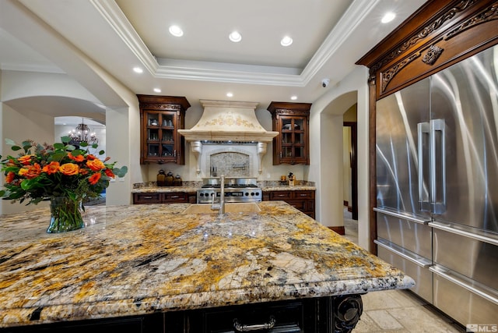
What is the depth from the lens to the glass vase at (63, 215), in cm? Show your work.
Edge pixels: (48, 225), (84, 225)
Physical size across the line of sight ≈ 21.5 cm
Apparent size = 84 − 48 = 36 px
Focal length ≈ 180 px
Distance = focal length × physical size / apparent size = 180 × 21.5 / 36 = 107.5 cm
